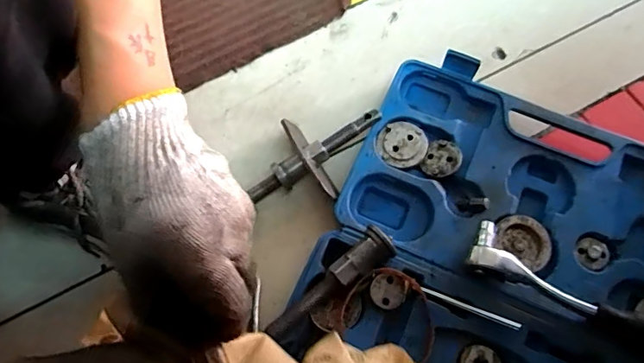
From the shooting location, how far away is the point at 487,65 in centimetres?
53.8

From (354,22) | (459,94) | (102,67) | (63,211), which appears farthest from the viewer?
(354,22)

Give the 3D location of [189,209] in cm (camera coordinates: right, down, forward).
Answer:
(-6.6, 1.4, 24.0)

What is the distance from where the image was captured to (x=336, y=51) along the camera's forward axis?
0.547m

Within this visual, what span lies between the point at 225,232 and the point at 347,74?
33.5 cm

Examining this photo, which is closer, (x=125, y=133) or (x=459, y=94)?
(x=125, y=133)

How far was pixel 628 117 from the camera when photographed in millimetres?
518

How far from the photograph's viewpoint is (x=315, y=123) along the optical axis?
1.693 ft

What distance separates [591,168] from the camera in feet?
1.541

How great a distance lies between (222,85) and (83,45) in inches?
10.85

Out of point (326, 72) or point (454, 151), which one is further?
point (326, 72)

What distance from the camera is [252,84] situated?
1.742 feet

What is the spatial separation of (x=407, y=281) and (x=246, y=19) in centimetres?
34.5

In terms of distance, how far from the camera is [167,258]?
0.797 ft

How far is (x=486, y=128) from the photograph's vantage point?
1.601 ft

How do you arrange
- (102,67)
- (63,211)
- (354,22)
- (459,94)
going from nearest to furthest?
(102,67), (63,211), (459,94), (354,22)

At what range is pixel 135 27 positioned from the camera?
264mm

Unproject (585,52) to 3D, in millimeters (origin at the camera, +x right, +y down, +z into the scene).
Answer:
(301, -147, 553)

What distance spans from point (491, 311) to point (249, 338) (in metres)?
0.221

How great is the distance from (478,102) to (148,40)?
0.347 metres

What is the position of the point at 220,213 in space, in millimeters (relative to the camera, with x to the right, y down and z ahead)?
(-51, 16, 244)

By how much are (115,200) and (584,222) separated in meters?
0.409

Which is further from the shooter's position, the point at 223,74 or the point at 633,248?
the point at 223,74
